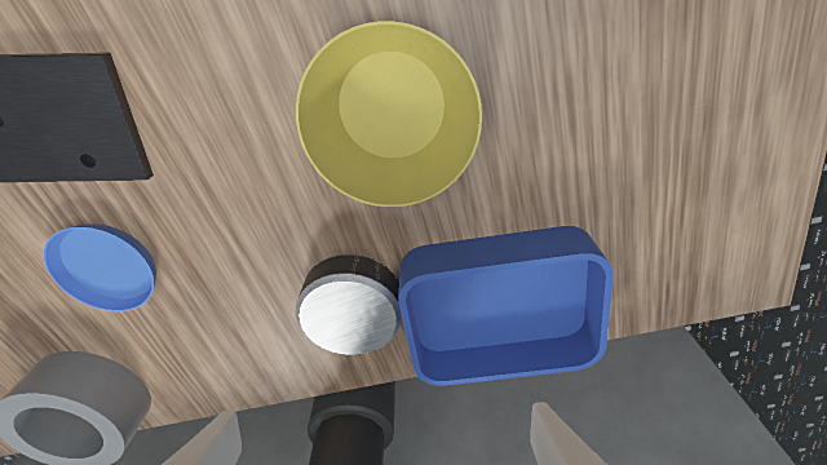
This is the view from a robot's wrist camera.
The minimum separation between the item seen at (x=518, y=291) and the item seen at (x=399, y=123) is 6 cm.
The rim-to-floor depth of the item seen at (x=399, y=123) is 4 cm.
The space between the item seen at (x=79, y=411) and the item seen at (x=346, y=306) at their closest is 20 cm.
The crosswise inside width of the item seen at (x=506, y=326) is 11 cm.
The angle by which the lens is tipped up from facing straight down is 30 deg.
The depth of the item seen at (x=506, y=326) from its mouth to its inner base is 3 cm.
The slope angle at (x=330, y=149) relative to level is 65 deg.
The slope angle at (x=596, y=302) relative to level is 90 deg.
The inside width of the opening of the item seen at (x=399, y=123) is 11 cm.
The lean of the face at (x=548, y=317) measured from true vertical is 90 deg.
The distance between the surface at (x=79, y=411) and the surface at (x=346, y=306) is 26 cm.
